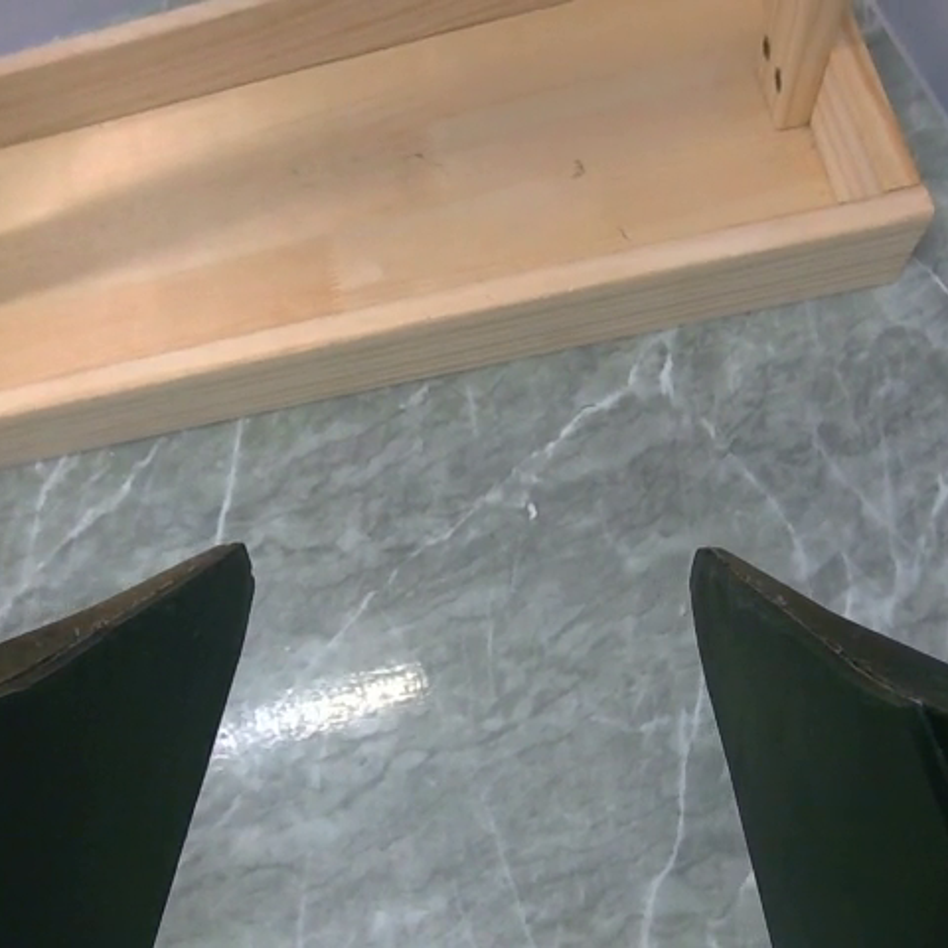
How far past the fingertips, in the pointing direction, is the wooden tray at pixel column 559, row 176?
about 30.4 cm

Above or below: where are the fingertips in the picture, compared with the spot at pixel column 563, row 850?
above

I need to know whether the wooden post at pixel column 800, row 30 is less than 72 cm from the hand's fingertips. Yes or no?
yes

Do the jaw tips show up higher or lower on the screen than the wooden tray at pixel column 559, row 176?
lower

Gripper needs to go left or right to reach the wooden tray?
right

